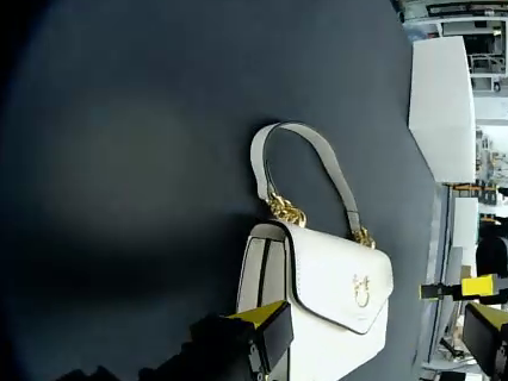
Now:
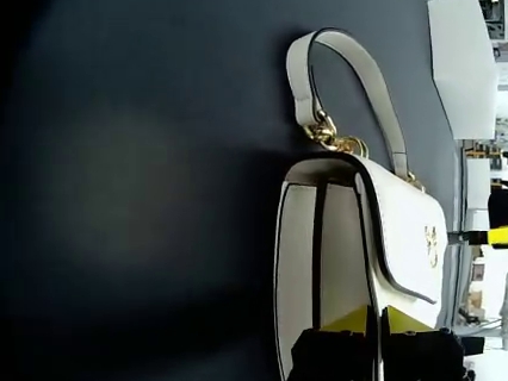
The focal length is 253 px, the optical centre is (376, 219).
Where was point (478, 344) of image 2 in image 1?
[458, 379]
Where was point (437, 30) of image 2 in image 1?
[420, 74]
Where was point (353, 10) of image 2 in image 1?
[304, 79]
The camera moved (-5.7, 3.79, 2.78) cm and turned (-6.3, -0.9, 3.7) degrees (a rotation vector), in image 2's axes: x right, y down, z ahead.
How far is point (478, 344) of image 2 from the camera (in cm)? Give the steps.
In image 1: (458, 379)
Lens distortion: too large to triangulate
Estimated depth ~ 191.3 cm
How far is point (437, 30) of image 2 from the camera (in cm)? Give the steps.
In image 1: (420, 74)
Lens distortion: too large to triangulate
Estimated depth ~ 50.1 cm
